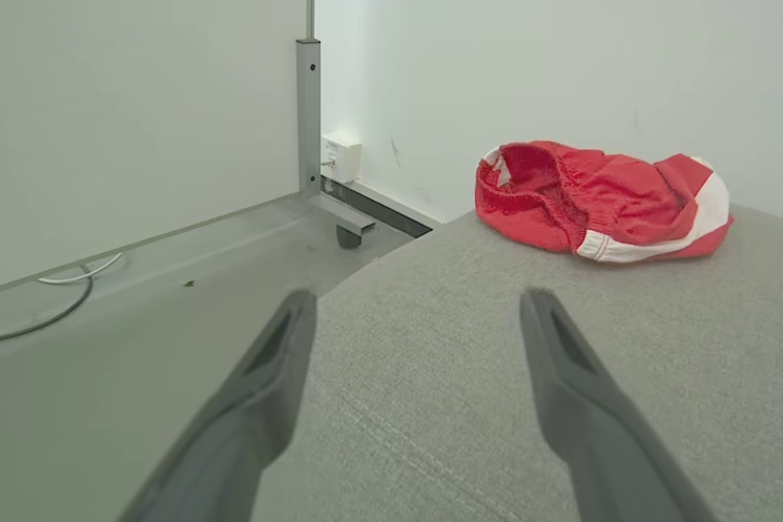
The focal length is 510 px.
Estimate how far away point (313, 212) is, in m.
1.163
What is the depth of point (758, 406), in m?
0.272
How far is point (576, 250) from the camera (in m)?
0.365
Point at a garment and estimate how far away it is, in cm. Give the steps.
Position in the image: (601, 202)
Opposite edges: (474, 192), (730, 217)
Size in the image = √((730 − 474)² + (217 − 192)²) = 257 px
Real size ≈ 21.4 cm
Depth = focal length × real size / size in the image = 510 × 21.4 / 257 = 42.5 cm
